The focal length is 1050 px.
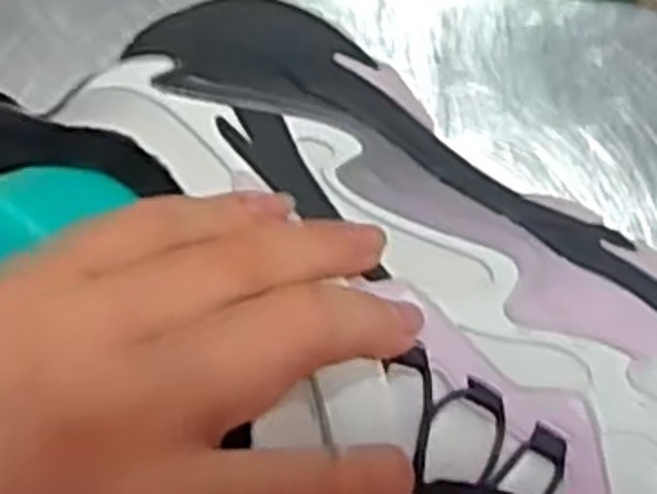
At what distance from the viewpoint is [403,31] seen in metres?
0.41

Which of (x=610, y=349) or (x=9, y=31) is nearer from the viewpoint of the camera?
(x=610, y=349)

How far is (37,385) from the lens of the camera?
216 millimetres

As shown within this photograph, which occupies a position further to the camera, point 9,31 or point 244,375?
point 9,31

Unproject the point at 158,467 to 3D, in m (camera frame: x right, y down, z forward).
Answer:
(-0.035, 0.045, 0.216)

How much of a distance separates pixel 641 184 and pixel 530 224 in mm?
103

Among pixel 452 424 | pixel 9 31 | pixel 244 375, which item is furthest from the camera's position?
pixel 9 31

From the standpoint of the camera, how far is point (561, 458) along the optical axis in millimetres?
301

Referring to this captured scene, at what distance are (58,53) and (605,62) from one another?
0.694 ft

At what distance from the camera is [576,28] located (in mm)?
417

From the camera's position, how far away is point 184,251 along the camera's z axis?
0.24 meters

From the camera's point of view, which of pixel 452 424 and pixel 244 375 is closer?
pixel 244 375

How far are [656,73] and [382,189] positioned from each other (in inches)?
6.65

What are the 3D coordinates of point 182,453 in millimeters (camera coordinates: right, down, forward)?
(-30, 43, 218)

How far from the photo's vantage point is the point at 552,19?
417 millimetres

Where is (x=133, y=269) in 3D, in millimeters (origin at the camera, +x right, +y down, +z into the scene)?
(-42, 5, 231)

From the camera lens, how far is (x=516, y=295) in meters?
0.31

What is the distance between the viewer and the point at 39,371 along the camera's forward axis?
0.710 feet

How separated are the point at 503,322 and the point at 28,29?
0.727 feet

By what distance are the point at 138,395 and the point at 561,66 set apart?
0.848 ft

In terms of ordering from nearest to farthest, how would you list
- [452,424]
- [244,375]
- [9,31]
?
[244,375]
[452,424]
[9,31]

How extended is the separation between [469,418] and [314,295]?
0.08 m

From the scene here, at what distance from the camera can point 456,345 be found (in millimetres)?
289
